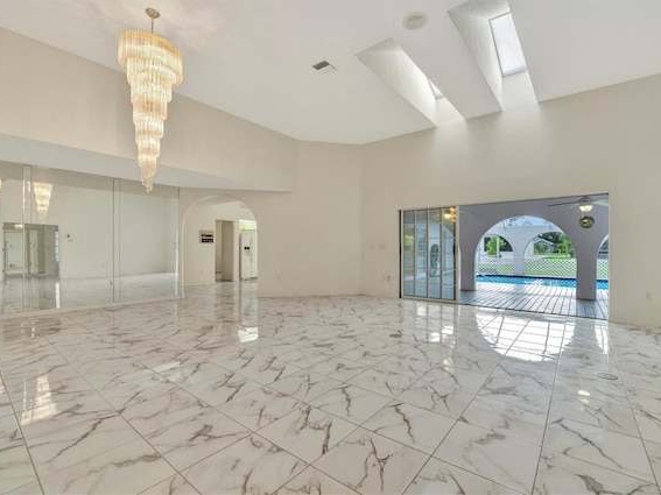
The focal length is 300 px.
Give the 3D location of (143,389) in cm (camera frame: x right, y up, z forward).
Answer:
(-157, -120, 254)

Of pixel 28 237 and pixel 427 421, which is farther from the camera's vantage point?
pixel 28 237

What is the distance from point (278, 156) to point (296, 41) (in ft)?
10.9

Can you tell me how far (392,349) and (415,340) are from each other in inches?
20.9

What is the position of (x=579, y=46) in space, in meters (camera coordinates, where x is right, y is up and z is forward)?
(3.29, 2.66, 4.01)

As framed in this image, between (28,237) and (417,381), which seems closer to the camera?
(417,381)

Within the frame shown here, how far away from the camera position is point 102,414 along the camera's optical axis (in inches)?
85.2

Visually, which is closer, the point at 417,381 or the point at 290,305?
the point at 417,381

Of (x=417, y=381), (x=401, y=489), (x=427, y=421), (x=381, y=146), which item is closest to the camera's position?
(x=401, y=489)

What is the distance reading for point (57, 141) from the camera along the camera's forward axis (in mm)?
3955

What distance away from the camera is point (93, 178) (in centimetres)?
622

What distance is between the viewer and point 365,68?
4.45 m

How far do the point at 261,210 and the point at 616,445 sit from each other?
7100mm

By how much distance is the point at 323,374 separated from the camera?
288cm

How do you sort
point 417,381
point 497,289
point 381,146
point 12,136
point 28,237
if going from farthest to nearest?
1. point 497,289
2. point 381,146
3. point 28,237
4. point 12,136
5. point 417,381

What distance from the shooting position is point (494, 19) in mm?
4449

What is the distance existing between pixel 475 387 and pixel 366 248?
528 cm

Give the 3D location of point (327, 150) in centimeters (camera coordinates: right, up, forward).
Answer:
(-9, 247, 773)

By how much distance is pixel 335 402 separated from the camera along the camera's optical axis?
92.4 inches

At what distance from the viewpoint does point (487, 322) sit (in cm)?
498

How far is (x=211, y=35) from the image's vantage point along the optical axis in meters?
3.70

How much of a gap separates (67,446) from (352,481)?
171 cm

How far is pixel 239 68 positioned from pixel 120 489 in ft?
15.8
